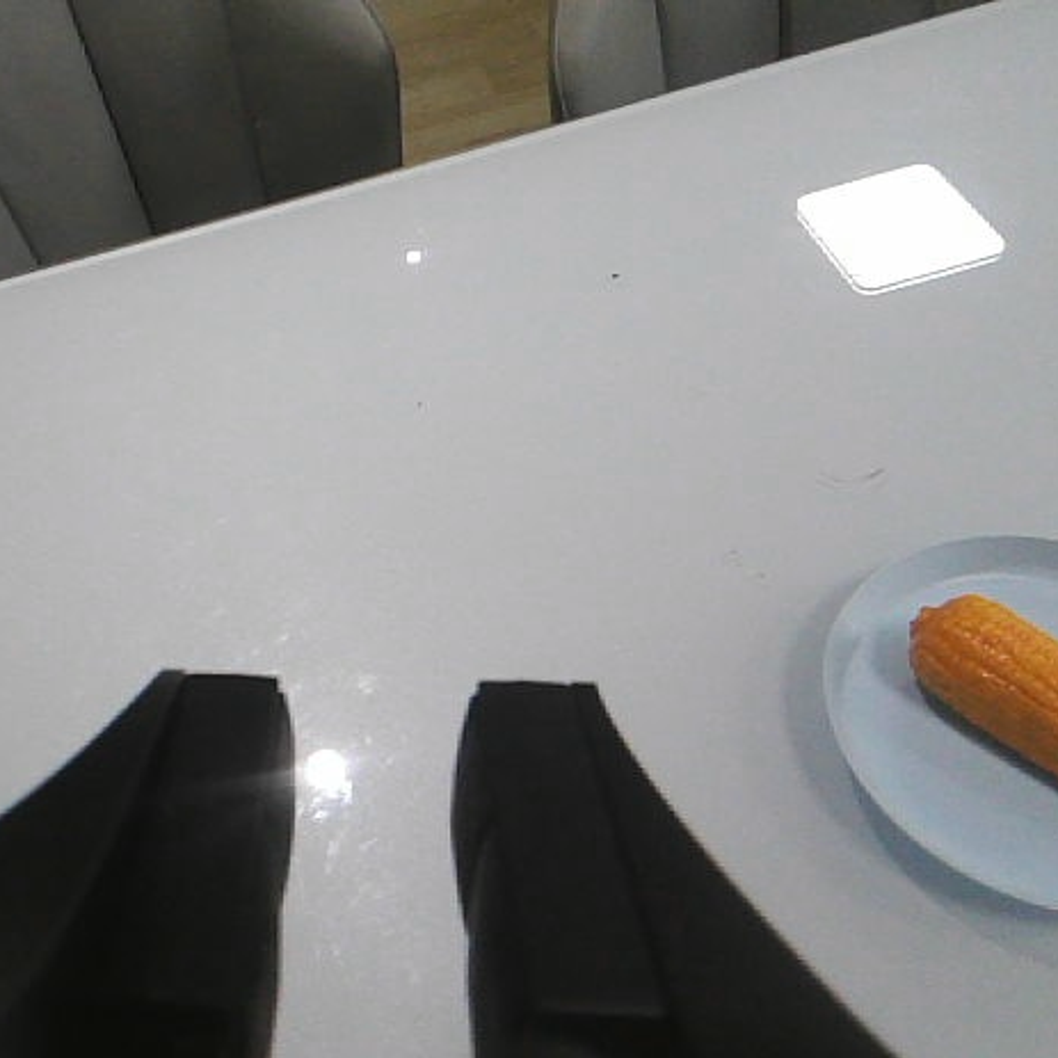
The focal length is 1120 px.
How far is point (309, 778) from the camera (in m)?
0.546
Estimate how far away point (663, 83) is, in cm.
100.9
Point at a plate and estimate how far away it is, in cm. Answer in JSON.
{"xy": [954, 789], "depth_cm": 49.2}
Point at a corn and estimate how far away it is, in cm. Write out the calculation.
Location: (1008, 675)
Opposite edges: (995, 736), (1057, 640)
Span in the image = sqrt((1057 - 995)^2 + (736 - 640)^2) = 114 px
Actual span: about 4.9 cm
Distance from the camera = focal length * actual span / span in the image = 1120 * 4.9 / 114 = 48.1 cm
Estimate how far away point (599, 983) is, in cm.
7.2
